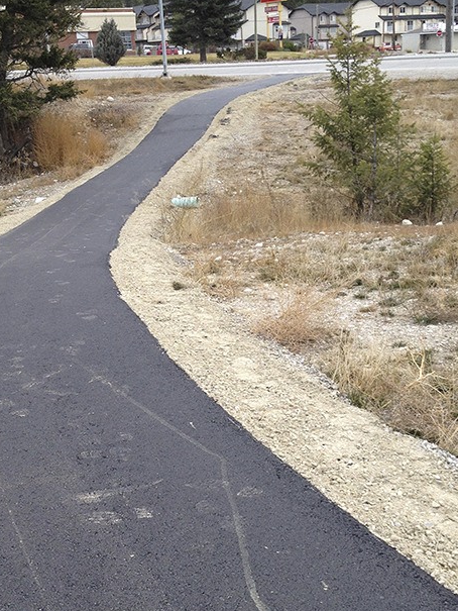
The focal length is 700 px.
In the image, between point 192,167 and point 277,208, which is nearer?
point 277,208

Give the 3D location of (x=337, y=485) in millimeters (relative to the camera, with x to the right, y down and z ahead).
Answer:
(624, 1035, 4012)

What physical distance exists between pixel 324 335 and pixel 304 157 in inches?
514

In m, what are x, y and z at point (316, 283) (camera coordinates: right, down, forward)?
(1.04, -0.26, 8.32)

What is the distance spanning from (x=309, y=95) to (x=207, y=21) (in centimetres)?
3745

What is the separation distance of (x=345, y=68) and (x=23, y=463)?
38.5 feet

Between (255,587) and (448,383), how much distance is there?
8.57ft

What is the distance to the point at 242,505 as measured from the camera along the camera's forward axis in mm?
3803

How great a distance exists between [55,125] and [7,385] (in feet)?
52.9

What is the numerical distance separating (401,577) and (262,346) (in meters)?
3.18

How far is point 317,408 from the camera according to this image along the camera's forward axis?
498 centimetres

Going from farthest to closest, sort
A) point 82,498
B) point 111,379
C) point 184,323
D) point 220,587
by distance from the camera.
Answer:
point 184,323 → point 111,379 → point 82,498 → point 220,587

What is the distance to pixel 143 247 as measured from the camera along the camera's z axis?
10481mm

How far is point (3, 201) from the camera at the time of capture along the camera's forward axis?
15.6 m

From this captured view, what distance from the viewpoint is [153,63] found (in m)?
56.8

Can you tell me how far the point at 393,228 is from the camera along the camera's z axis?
37.2 ft

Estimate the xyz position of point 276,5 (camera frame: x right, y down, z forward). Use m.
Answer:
(4.62, -28.89, 68.06)

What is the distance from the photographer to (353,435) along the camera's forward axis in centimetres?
458

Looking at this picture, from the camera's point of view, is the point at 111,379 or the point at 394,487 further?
the point at 111,379

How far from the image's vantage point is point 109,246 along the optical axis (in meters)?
10.6

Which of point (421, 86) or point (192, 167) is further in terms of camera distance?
point (421, 86)

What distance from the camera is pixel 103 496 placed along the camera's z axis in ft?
12.8

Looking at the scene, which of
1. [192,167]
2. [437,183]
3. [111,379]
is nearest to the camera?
[111,379]
